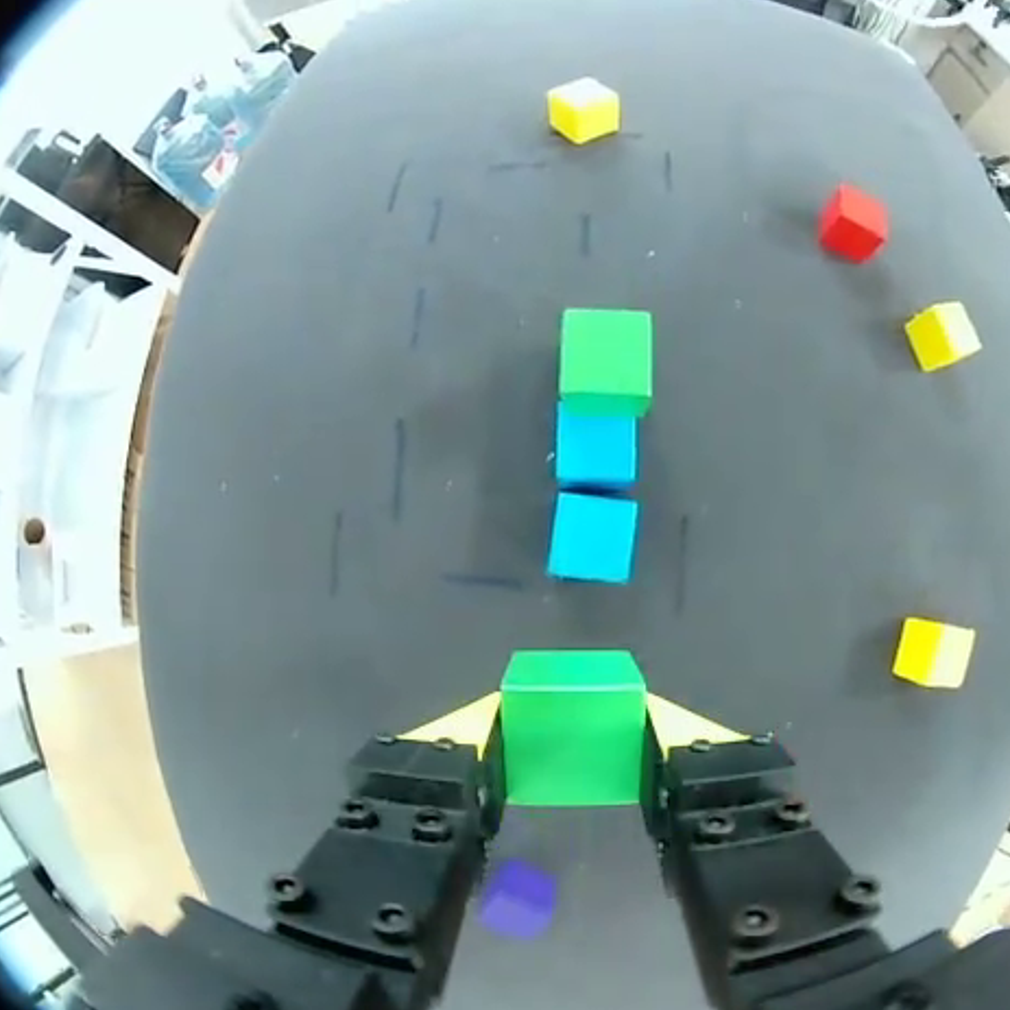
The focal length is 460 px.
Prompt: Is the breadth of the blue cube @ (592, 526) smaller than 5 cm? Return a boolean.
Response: true

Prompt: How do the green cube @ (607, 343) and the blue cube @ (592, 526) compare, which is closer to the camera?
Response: the green cube

